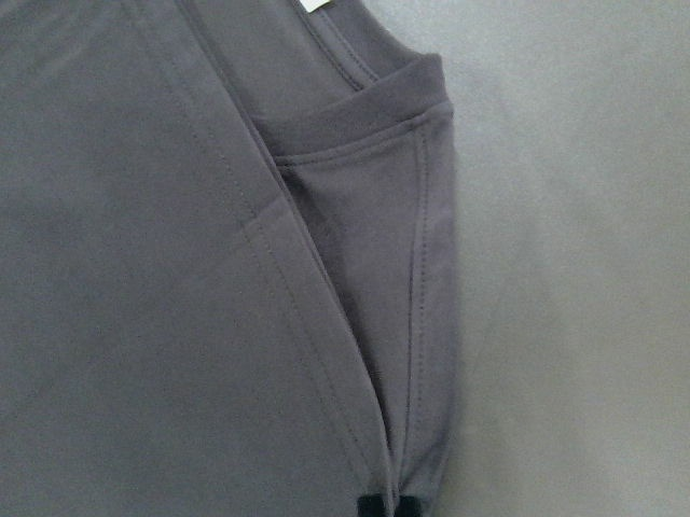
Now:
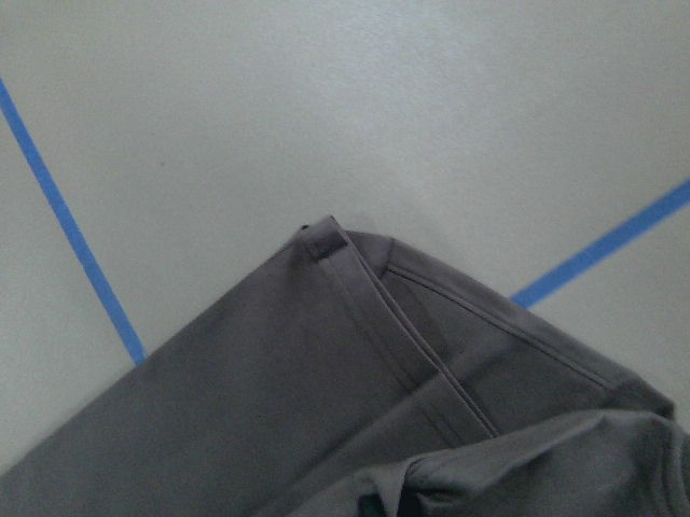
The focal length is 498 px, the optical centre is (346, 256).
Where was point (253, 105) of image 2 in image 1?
out of view
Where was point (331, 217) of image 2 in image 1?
out of view
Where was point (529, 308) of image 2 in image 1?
out of view
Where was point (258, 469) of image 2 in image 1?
out of view
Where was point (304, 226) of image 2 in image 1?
out of view
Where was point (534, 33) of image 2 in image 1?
out of view
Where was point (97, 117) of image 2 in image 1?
out of view
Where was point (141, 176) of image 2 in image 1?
out of view
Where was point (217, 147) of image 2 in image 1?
out of view
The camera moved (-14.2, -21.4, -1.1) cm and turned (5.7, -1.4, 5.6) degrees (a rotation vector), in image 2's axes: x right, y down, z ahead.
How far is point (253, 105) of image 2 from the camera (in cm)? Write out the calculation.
In image 1: out of view, so can't triangulate
Depth ~ 29.3 cm
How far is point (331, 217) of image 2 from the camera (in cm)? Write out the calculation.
In image 1: out of view, so can't triangulate
Depth ~ 27.3 cm
